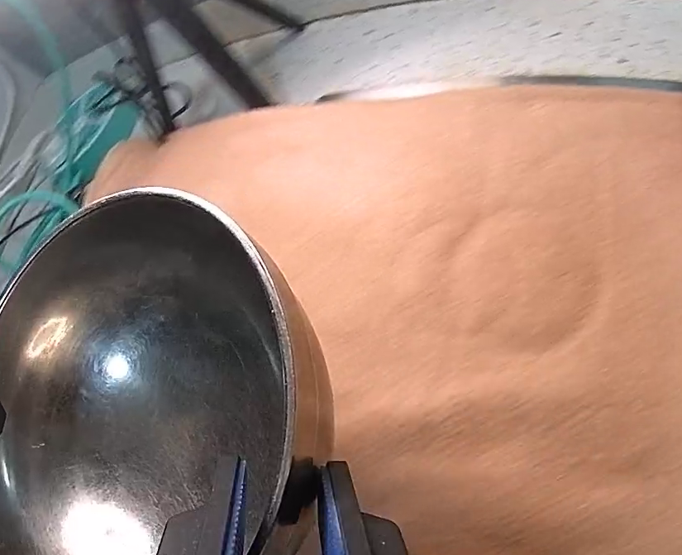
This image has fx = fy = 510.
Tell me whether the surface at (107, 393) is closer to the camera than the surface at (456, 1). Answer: Yes.
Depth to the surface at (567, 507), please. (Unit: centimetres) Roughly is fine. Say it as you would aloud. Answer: Fifteen centimetres.
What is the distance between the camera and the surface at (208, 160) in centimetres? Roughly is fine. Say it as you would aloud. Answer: Thirty-one centimetres.
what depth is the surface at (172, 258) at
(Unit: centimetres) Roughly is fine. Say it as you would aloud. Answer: Sixteen centimetres.
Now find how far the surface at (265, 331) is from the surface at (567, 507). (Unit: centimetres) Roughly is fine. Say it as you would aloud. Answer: Twelve centimetres.
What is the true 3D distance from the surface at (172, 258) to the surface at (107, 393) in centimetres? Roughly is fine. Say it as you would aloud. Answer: Six centimetres.
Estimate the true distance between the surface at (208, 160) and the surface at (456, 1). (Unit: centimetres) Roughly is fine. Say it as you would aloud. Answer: Twenty-one centimetres.
